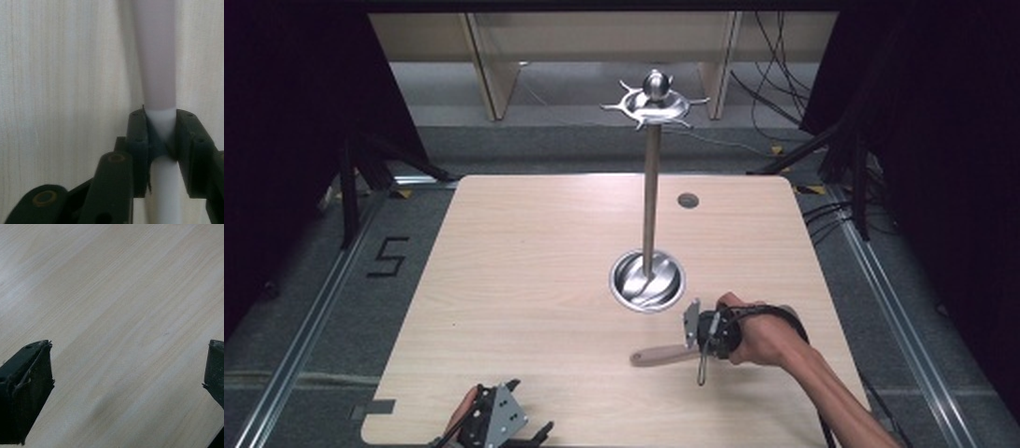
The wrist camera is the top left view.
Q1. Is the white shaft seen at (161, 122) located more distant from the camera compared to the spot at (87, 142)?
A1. No.

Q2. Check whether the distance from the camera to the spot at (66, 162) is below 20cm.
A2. Yes.

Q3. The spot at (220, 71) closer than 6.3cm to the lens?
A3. No.

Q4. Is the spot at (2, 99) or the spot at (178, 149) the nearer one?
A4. The spot at (178, 149).

